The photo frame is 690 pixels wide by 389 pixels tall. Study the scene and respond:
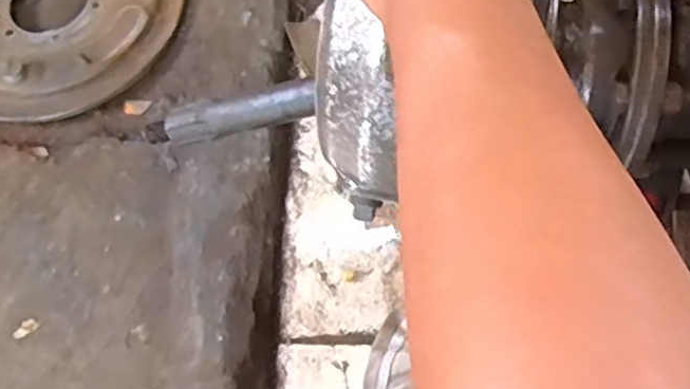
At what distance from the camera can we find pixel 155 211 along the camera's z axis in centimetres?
68.1

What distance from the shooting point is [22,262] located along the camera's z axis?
0.67 m

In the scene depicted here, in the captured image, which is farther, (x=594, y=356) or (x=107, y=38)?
(x=107, y=38)

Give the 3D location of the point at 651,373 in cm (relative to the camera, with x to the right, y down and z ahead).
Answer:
(5.9, 3.5, 12.7)

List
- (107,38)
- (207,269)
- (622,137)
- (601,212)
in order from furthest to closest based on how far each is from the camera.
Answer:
(107,38) → (207,269) → (622,137) → (601,212)

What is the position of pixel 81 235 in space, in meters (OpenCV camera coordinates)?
(-0.254, 0.040, 0.680)

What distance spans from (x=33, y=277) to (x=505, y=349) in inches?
24.73

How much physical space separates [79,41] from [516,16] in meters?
0.65

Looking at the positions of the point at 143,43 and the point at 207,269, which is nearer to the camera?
the point at 207,269

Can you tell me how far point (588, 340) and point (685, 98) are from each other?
0.828ft

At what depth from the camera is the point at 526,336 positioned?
12.9 centimetres

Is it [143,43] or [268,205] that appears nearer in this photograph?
[268,205]

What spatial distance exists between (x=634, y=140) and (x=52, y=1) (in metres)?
0.66

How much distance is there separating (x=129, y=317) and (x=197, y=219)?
0.11 m

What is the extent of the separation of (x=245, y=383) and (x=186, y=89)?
31.4 centimetres

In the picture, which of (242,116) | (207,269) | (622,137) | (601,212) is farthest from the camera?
(207,269)

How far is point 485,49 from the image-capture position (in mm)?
184

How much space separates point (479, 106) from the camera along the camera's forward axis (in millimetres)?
175

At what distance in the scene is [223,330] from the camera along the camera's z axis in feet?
2.04

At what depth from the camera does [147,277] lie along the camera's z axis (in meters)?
0.66

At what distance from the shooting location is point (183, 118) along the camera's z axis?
0.48 metres

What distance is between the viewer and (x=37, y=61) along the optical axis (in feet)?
2.42

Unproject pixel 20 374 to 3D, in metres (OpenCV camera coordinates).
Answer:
(-0.287, 0.160, 0.625)
